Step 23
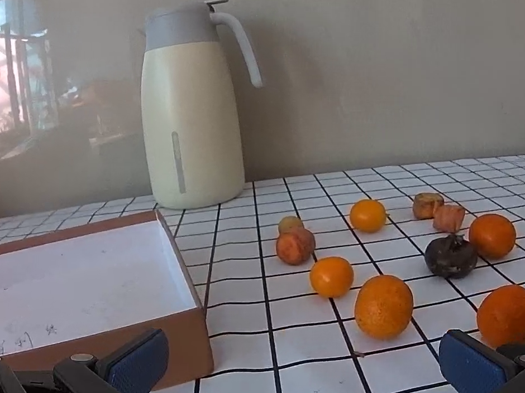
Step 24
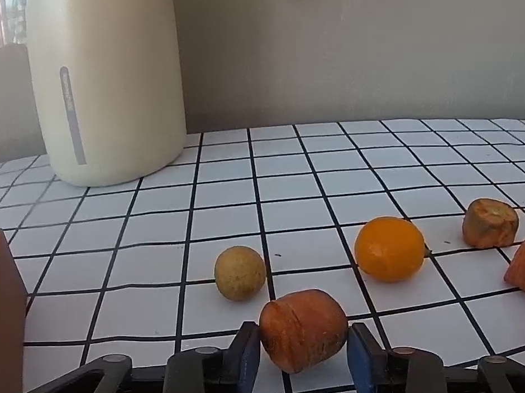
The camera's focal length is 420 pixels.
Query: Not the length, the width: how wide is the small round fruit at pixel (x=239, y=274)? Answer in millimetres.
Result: 25 mm
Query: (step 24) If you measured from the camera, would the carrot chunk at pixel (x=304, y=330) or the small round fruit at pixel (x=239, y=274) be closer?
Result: the carrot chunk
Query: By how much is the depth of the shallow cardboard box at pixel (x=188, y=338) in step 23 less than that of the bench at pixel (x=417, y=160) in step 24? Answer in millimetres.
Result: 131 mm
